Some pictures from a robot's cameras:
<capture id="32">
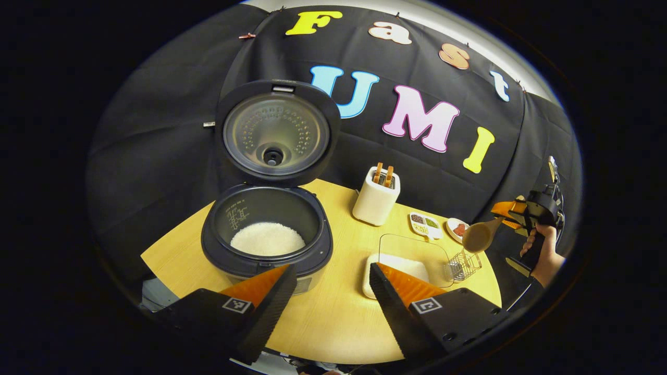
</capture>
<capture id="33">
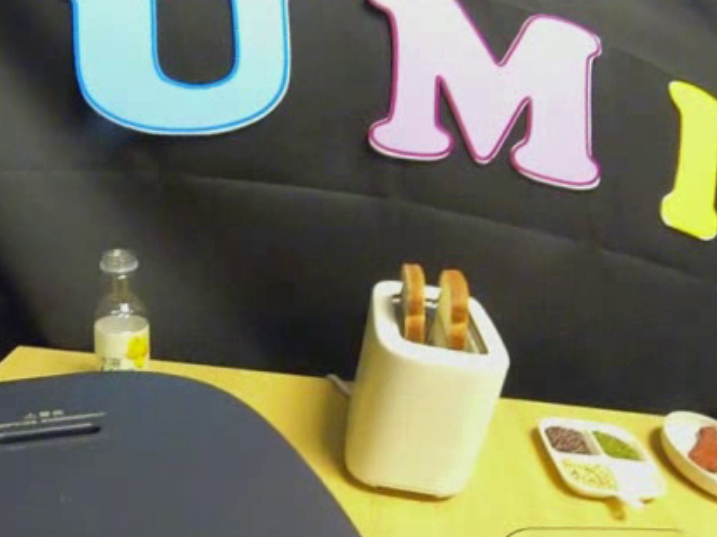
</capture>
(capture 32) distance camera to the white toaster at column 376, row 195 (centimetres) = 51.9
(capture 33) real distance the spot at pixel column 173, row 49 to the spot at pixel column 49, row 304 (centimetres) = 43.9
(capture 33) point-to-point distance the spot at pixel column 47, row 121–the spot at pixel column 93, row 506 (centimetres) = 65.5
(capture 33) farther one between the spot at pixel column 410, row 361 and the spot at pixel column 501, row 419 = spot at pixel column 501, row 419
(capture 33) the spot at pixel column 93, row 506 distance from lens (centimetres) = 17.2
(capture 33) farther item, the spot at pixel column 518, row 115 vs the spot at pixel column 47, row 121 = spot at pixel column 518, row 115
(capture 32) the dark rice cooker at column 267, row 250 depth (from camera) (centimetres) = 32.5
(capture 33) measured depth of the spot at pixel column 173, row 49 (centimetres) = 66.4
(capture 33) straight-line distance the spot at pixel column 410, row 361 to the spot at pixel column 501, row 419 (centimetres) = 30.6
